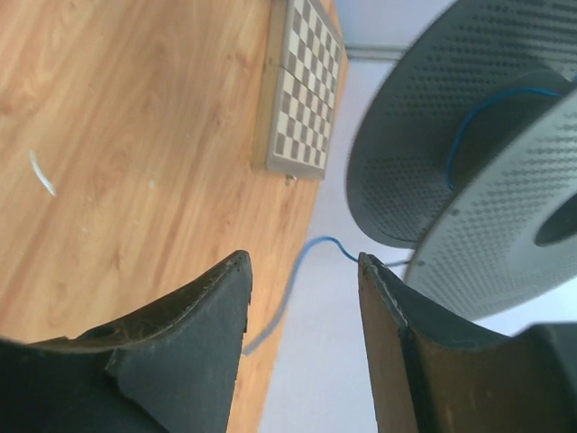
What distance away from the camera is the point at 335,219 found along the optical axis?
0.83m

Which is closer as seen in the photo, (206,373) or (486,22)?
(206,373)

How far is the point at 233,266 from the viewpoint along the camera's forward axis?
12.4 centimetres

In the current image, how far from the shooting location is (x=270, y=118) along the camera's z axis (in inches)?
21.09

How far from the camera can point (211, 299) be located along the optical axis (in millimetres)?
97

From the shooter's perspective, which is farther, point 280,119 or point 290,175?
point 290,175

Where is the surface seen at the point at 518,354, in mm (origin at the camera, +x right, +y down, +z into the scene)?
(21, 13, 33)

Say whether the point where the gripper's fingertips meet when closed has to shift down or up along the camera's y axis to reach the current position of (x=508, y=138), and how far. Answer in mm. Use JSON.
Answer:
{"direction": "up", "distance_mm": 42}

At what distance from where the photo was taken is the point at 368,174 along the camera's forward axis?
0.20 meters

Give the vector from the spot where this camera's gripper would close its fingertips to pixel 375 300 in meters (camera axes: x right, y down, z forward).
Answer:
(0.017, 0.005, -0.047)

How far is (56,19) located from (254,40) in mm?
282

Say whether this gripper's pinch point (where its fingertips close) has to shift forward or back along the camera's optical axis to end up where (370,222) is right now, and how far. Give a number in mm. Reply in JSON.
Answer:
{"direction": "forward", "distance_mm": 75}

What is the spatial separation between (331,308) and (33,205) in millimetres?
599

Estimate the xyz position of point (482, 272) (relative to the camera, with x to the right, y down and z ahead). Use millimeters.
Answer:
(96, 28, 183)

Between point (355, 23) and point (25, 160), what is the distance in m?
0.76

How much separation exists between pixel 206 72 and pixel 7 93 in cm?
20.8

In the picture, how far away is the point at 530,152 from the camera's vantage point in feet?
0.39

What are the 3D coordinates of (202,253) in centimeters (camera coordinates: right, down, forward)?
(-10.2, 4.3, 47.2)

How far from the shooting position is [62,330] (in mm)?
310

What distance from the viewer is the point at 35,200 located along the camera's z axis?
0.897 ft

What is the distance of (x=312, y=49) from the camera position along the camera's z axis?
0.62 meters

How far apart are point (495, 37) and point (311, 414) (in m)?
0.73

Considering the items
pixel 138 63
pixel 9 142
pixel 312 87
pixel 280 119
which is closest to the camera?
pixel 9 142

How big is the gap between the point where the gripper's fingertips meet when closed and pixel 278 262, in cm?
56.4

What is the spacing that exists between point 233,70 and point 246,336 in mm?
400

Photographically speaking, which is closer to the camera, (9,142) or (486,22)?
(486,22)

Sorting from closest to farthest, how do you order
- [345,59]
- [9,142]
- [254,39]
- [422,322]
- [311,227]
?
[422,322]
[9,142]
[254,39]
[311,227]
[345,59]
